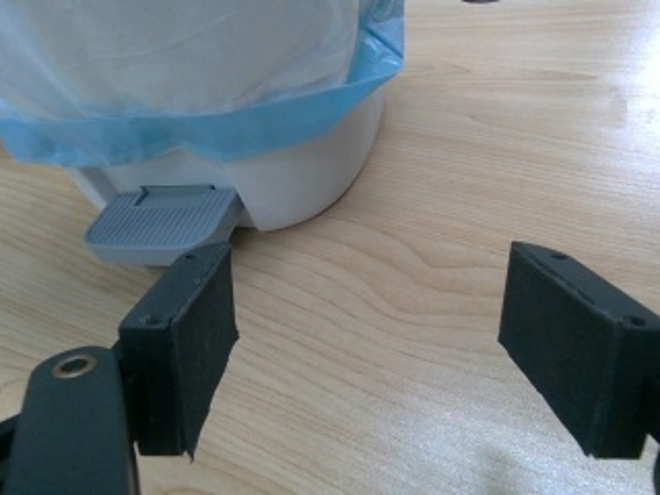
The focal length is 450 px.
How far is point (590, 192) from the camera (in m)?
0.195
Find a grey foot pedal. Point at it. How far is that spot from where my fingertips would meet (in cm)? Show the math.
Where the fingertips would meet: pixel (364, 273), depth ≈ 11.2 cm
Grey foot pedal: pixel (161, 221), depth ≈ 19.5 cm
Forward = object depth − fingertip depth = 19.5 − 11.2 = 8.3 cm
Right of the fingertips ≈ -8.2 cm
Down from the fingertips ≈ -1.8 cm
Total distance = √(forward² + right² + down²) = √(8.3² + (-8.2)² + (-1.8)²) = 11.8 cm
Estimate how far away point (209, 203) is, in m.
0.197
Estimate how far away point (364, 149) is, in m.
0.227
